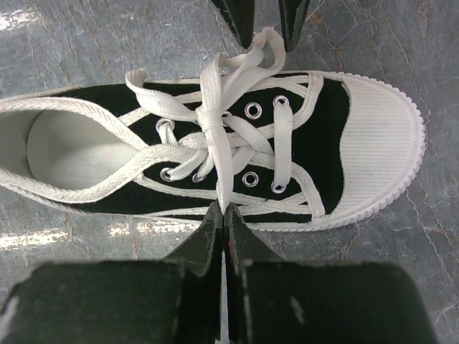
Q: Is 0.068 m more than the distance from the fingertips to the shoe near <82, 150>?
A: no
